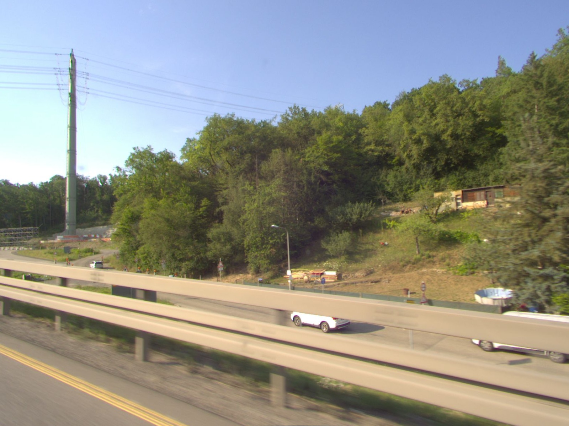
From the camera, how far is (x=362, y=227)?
2036 inches

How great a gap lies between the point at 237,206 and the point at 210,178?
28.0 m

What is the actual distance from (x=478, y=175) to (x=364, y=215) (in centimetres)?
2089

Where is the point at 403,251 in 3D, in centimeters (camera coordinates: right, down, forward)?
(1448, 446, 4182)

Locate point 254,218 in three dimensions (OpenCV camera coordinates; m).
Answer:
(-3.76, 0.68, 44.38)

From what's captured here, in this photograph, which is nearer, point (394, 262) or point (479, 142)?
point (394, 262)

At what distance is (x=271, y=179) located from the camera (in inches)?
2134

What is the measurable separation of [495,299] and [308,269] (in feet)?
69.8

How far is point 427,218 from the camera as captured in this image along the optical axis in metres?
47.9

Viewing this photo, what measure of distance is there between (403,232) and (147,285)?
2874 cm

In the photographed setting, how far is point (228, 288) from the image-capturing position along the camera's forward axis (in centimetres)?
4076

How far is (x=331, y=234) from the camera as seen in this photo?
171ft

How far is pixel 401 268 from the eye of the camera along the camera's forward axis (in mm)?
38718

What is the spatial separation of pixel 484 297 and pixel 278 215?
81.6 ft

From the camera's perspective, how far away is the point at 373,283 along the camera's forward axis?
124 feet

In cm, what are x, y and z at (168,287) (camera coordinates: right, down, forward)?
(-1519, 935, 4601)

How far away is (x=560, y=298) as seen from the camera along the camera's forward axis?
17.7 m

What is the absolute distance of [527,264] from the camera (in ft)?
62.8

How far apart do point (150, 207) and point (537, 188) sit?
52750 millimetres

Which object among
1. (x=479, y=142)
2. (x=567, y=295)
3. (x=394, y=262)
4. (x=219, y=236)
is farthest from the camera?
(x=479, y=142)

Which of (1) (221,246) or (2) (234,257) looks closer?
(1) (221,246)

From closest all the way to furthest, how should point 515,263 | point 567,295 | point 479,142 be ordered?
point 567,295, point 515,263, point 479,142

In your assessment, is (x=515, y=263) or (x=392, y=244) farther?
(x=392, y=244)
